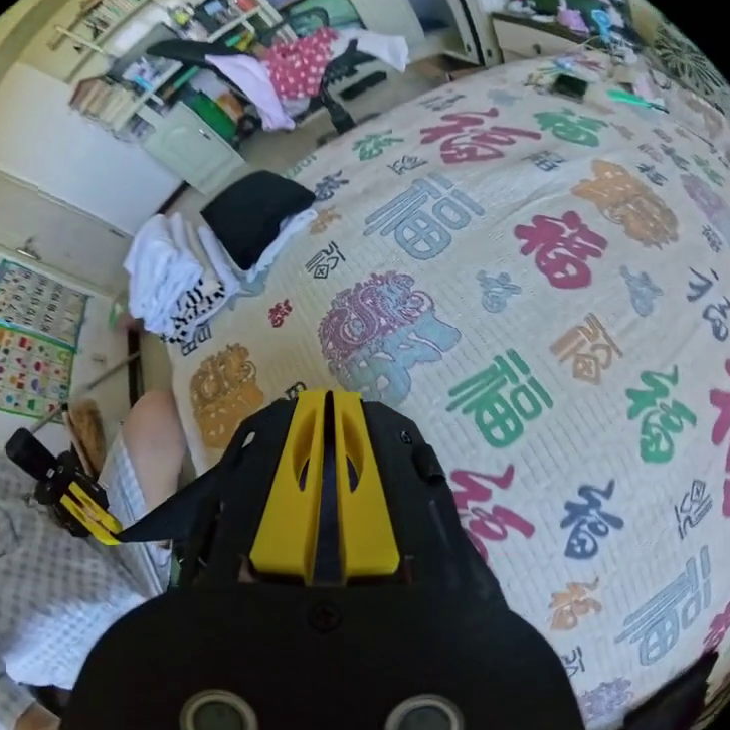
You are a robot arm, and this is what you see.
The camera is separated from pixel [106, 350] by 1125 mm.
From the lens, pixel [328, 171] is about 402 mm away.
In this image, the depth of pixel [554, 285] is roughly 227 mm.
